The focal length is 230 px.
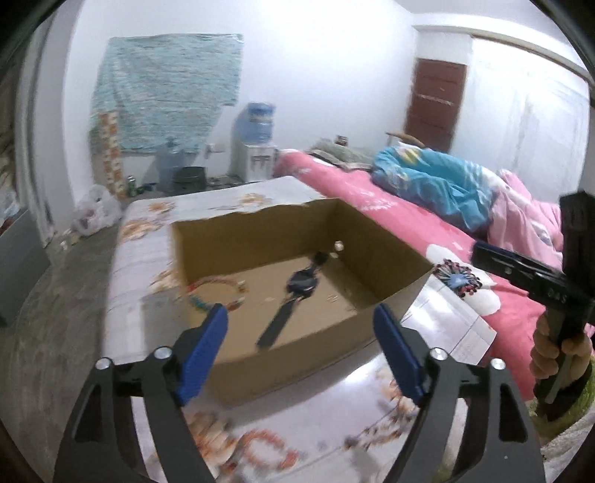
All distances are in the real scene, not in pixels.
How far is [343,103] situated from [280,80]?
773 mm

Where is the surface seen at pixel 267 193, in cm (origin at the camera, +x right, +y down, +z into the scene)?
(-9.3, -17.7, 69.2)

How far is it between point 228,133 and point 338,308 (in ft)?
6.613

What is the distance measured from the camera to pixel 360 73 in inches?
76.58

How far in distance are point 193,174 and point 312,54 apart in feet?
5.427

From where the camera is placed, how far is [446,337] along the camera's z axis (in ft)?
0.982

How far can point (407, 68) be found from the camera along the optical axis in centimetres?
208.1

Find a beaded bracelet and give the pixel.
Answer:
(216, 294)

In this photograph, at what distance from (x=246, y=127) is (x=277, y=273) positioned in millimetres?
1834

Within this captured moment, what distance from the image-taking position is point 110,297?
0.919 ft

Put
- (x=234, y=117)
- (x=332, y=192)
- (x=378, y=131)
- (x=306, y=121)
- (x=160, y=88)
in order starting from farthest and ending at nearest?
(x=378, y=131) > (x=306, y=121) > (x=234, y=117) > (x=160, y=88) > (x=332, y=192)

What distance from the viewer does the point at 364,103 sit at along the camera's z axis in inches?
86.32

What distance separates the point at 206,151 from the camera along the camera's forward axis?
1.821 m

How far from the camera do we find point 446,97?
1867 mm

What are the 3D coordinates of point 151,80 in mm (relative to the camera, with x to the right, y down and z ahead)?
(-1198, -1398, 1184)

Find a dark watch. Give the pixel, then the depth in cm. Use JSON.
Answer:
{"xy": [298, 286], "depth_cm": 35.2}

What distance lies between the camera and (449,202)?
2.084ft

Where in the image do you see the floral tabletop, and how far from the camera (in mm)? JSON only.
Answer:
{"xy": [335, 427], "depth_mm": 196}

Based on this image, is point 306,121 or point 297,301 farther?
point 306,121

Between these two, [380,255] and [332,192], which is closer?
[380,255]
